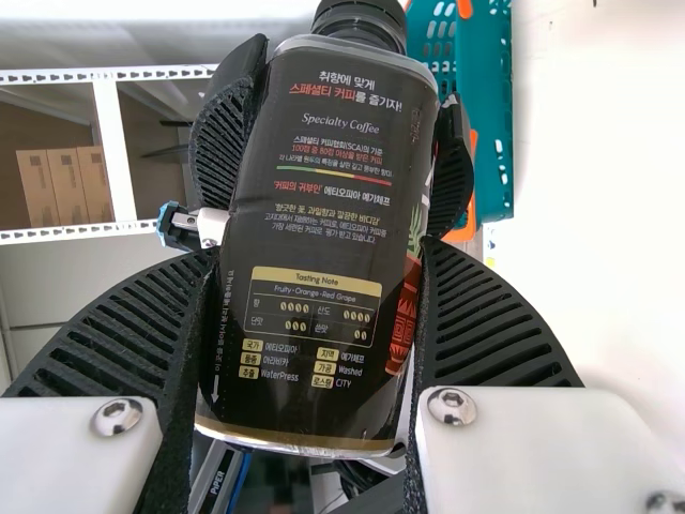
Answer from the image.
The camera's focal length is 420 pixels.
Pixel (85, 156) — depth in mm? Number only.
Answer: 1044
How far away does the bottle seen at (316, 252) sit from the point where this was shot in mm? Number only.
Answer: 100
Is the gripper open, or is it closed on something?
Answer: It is closed around a bottle.
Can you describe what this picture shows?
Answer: A gripper with black ribbed fingers holds a dark coffee bottle with a Korean label, with a teal basket and white shelving behind it.
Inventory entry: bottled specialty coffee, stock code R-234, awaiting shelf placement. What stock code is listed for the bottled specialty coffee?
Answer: R-234
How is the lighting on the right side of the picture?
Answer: Very bright, nearly washed out
